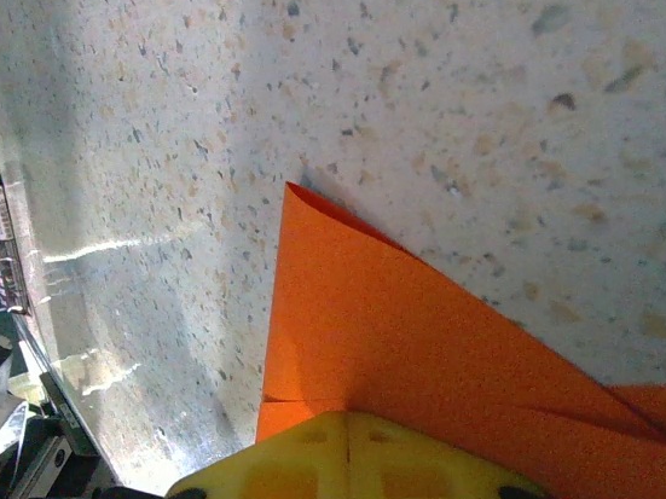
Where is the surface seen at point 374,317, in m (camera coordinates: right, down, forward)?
(0.007, 0.011, 0.078)

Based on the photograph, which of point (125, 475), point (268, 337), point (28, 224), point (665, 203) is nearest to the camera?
point (665, 203)

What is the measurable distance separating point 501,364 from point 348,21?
0.172 ft

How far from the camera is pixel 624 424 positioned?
0.052 m

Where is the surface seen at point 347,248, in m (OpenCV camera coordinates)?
(0.002, 0.000, 0.078)

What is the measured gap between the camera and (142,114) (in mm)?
133

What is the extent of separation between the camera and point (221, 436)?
0.154 metres

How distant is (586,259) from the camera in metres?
0.051

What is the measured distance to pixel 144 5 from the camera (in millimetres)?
115

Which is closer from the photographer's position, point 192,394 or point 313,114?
point 313,114

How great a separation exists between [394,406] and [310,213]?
1.43 inches

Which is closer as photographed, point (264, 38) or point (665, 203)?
point (665, 203)

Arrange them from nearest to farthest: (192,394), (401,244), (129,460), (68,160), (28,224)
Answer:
(401,244), (192,394), (68,160), (129,460), (28,224)

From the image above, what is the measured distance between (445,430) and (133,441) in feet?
0.814

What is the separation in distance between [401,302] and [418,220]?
0.014 meters

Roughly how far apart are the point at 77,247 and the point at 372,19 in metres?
0.223

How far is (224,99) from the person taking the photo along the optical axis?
98 millimetres

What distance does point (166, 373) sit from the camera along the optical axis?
18.2cm

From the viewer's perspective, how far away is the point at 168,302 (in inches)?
6.22

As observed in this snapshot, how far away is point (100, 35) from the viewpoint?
0.463 feet

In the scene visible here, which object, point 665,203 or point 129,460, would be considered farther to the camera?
point 129,460

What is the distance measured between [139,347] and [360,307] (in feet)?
0.500

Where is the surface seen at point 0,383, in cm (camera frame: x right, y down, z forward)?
(-7.8, 3.2, 11.2)
